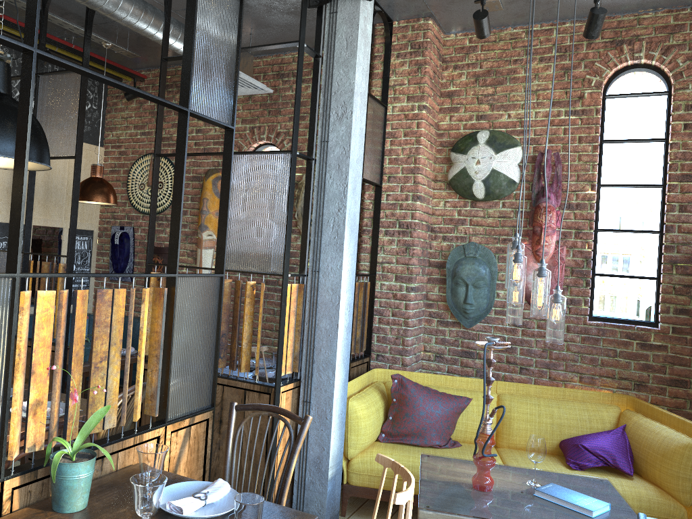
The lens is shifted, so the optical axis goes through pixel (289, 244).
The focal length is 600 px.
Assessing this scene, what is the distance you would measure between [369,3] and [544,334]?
2531 mm

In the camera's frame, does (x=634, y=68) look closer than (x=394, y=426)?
No

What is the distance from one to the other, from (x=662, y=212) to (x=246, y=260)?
9.20ft

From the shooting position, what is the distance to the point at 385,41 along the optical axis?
4453 millimetres

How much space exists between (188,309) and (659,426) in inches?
112

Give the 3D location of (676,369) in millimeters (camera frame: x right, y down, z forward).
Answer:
(2471, 803, 3802)

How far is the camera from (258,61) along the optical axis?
17.8 ft

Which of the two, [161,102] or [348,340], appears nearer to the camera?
[161,102]

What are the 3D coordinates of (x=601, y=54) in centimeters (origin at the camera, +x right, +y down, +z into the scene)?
(214, -130, 409)

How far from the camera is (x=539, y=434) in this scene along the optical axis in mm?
3813

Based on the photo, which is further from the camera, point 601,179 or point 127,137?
point 127,137

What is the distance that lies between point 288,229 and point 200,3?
123cm

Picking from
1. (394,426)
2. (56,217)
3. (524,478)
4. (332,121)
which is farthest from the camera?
(56,217)

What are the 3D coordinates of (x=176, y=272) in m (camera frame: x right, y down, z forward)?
(-0.45, 0.11, 2.38)

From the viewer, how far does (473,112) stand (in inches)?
177

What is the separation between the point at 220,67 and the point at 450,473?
223 cm

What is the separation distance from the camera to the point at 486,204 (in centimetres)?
440

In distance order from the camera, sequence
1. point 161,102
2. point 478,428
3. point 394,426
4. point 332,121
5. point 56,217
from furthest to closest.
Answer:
point 56,217
point 394,426
point 332,121
point 478,428
point 161,102

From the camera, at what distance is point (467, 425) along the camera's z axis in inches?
154

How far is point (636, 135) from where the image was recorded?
4.08 meters

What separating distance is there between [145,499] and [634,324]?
3.64 m

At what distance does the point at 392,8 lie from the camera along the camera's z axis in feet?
13.8

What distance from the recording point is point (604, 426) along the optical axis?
376 centimetres
